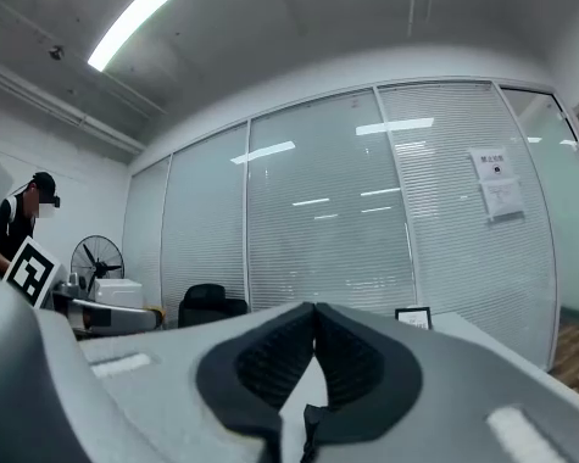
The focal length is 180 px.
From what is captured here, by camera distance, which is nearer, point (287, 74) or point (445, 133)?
point (445, 133)

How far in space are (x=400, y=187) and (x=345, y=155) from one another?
0.421 metres

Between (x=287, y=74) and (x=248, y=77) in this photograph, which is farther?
(x=248, y=77)

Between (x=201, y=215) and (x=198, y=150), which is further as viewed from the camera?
(x=198, y=150)

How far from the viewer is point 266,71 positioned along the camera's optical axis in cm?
155.7

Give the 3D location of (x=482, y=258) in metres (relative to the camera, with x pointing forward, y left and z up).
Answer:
(0.739, -1.108, -0.194)

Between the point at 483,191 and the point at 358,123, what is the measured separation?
96.4cm

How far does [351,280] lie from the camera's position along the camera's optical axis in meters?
1.038

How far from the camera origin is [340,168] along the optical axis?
44.67 inches

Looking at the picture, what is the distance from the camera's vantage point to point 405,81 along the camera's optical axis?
991mm

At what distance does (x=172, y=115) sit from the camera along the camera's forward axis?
2.138 m

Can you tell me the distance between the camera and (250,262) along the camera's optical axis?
131.1 centimetres

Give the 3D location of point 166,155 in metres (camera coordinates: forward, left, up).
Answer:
(1.948, 1.517, 0.880)

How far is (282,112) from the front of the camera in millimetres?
1385

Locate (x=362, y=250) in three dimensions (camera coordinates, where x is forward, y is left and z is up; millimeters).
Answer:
(1030, -427, -117)

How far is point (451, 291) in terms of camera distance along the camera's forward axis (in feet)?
2.625

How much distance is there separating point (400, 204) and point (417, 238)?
0.228 meters

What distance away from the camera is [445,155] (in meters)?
0.872

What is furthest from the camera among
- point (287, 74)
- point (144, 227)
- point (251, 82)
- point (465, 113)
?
point (144, 227)

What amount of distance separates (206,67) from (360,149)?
2.497 m

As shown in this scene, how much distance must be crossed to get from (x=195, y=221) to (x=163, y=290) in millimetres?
799

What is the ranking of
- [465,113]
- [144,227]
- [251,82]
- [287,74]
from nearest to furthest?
[465,113], [287,74], [251,82], [144,227]

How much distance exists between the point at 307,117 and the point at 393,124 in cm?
65.6
